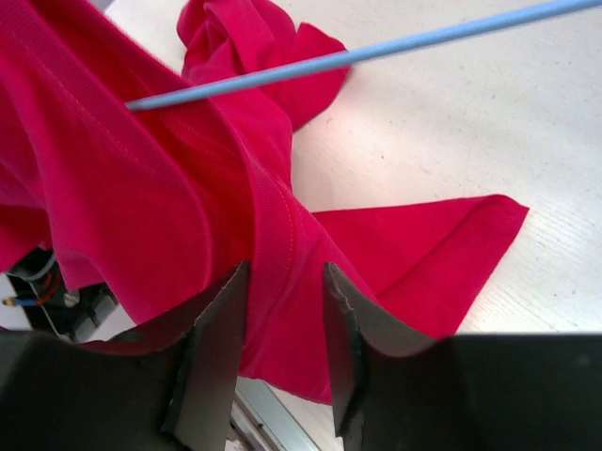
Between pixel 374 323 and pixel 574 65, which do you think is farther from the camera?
pixel 574 65

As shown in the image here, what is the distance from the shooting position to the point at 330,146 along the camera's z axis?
0.337 metres

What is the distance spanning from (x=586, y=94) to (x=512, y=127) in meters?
0.055

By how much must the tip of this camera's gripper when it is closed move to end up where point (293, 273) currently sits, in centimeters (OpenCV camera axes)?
(0.3, 0.1, 0.5)

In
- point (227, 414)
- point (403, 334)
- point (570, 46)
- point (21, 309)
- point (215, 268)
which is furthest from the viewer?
point (21, 309)

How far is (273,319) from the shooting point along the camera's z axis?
0.158 metres

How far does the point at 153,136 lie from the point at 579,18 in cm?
34.4

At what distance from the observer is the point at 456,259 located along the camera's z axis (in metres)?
0.264

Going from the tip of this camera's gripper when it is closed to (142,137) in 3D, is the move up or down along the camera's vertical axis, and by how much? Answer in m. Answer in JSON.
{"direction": "up", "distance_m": 0.052}

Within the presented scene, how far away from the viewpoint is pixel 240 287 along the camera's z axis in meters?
0.127

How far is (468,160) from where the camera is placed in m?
0.287

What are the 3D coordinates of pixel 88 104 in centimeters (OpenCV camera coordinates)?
(-7.8, -4.6, 13.4)

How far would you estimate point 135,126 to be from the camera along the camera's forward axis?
0.136 meters

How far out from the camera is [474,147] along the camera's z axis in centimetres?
28.8

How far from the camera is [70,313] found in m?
0.374

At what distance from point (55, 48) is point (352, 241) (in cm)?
22.3

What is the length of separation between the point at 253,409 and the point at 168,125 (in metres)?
0.226

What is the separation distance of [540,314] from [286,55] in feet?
0.963

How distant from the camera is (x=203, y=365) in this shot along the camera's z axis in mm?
81

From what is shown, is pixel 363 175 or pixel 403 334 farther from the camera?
pixel 363 175

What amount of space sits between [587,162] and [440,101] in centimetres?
11.7

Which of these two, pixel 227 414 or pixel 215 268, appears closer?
pixel 227 414

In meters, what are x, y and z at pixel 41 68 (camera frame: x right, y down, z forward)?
(-0.092, -0.058, 0.129)

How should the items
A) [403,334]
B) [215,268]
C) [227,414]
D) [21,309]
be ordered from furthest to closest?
1. [21,309]
2. [215,268]
3. [227,414]
4. [403,334]

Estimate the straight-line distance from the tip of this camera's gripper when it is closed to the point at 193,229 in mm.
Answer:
44

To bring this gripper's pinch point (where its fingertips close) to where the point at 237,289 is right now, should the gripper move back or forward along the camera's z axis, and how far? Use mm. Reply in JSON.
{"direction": "back", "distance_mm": 28}

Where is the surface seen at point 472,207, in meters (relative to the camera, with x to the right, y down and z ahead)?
(0.125, -0.017, 0.267)
